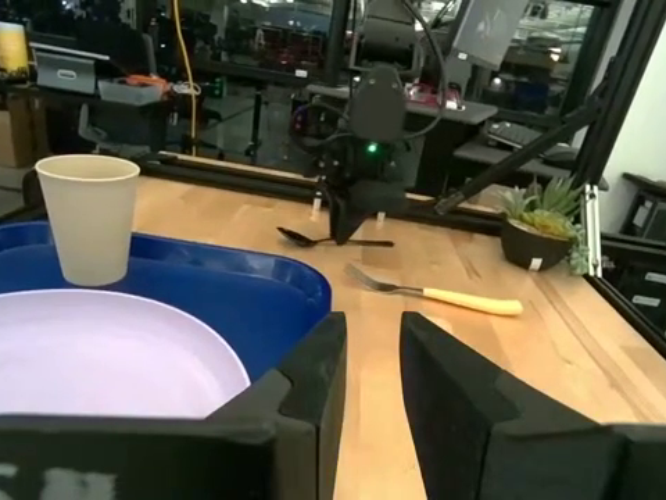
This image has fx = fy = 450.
> distance camera the cup at (86, 181)
Report lengths in centimeters. Return JSON.
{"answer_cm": 38.2}
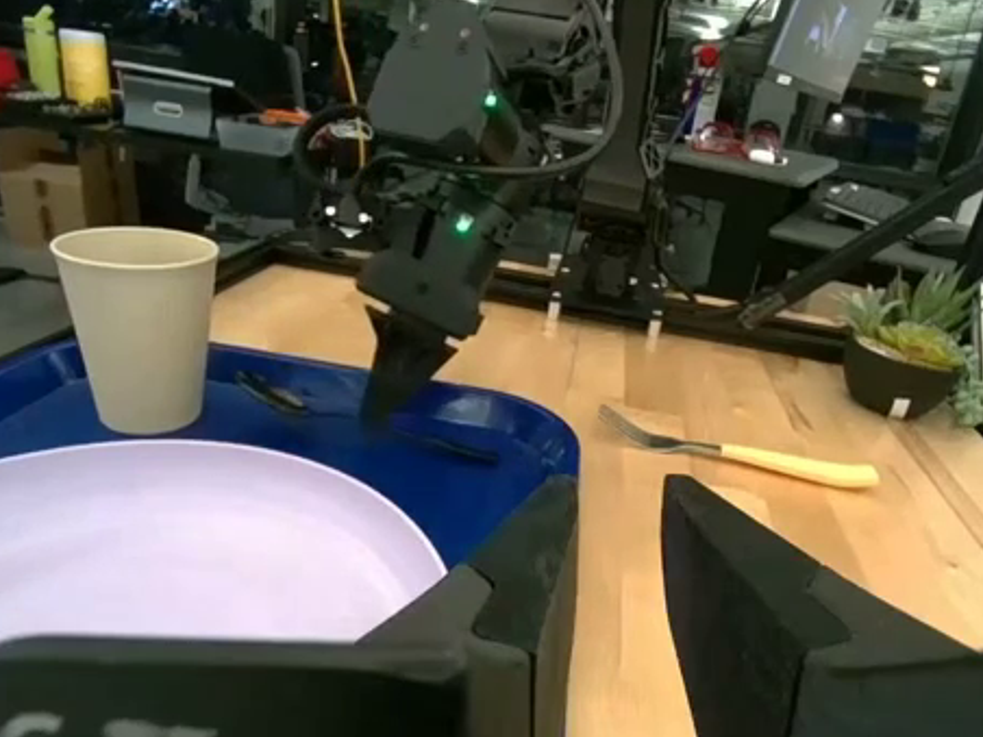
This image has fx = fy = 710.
> distance camera the plate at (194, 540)
Report lengths in centimeters. Return JSON.
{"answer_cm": 33.8}
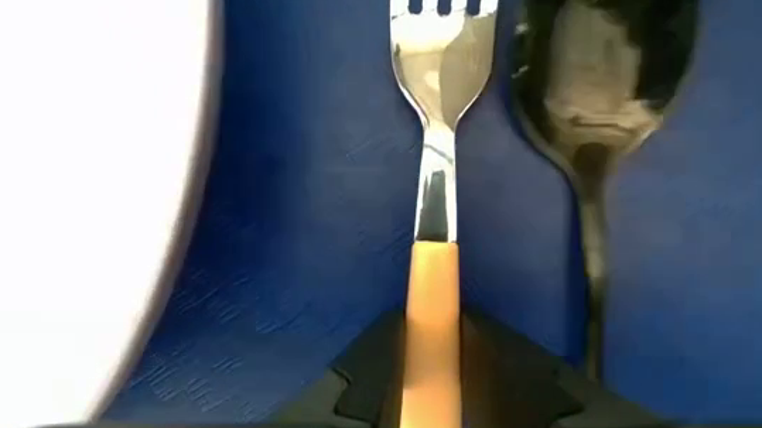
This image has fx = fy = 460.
> distance camera the spoon
Report lengths in centimeters. Return JSON.
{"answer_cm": 9.9}
